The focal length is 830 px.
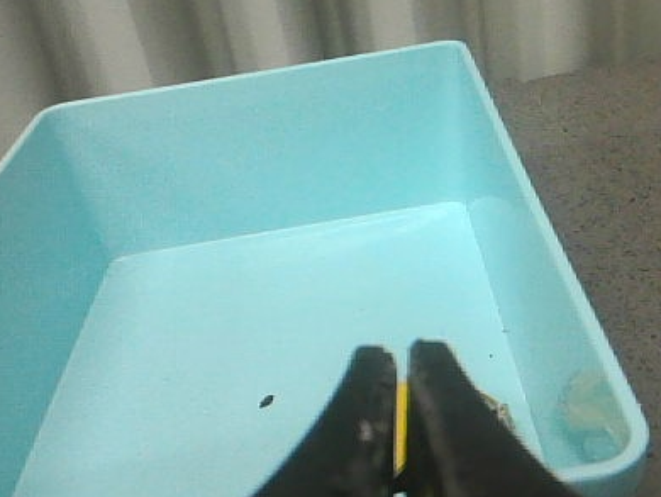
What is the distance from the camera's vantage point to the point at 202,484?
34.8 cm

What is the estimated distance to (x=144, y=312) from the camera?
0.458 m

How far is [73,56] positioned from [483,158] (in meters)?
0.379

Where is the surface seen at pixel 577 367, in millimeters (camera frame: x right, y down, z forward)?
(75, 36, 251)

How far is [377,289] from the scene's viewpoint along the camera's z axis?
1.445 feet

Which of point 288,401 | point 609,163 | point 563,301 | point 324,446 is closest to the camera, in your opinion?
point 324,446

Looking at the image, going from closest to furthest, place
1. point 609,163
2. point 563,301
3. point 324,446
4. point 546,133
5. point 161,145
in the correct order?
point 324,446 < point 563,301 < point 161,145 < point 609,163 < point 546,133

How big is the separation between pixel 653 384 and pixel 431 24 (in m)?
0.369

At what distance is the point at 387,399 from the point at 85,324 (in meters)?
0.388

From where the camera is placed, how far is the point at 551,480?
79mm

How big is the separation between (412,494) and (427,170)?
40.1 cm

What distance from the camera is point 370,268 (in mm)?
456

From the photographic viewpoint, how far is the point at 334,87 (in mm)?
460

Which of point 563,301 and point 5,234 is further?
point 5,234

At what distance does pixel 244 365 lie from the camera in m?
0.407

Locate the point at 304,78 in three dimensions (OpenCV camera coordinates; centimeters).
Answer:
(-1.4, -9.3, 45.8)

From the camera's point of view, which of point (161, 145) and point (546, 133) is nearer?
point (161, 145)

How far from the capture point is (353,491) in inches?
2.92

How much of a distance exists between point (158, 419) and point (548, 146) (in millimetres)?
314

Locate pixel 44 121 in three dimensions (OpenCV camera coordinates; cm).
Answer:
(-15.2, -6.9, 46.1)

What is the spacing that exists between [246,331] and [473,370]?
0.121 metres

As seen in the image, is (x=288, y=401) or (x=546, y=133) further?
(x=546, y=133)

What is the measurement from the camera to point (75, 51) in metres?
0.641
